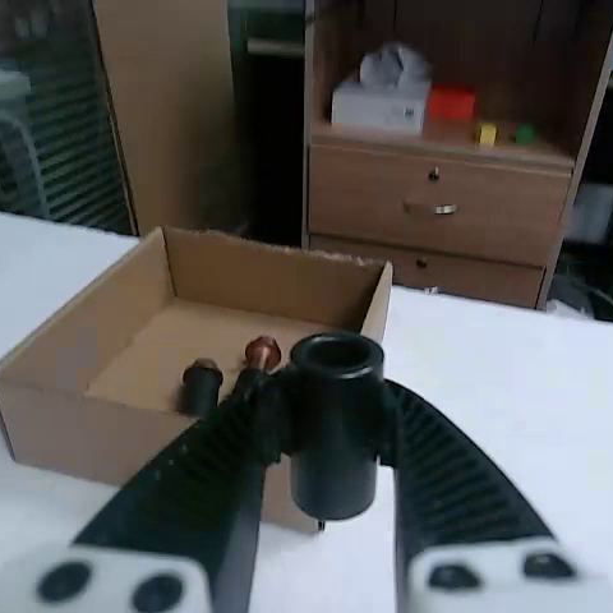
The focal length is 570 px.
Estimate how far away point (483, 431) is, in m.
0.30
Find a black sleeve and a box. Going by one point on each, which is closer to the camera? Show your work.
Black sleeve: pixel (335, 441), depth ≈ 12.0 cm
Box: pixel (61, 369), depth ≈ 28.5 cm
Depths: 12.0 < 28.5
Closer to the camera: black sleeve
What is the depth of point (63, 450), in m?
0.25
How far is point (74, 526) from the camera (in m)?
0.24
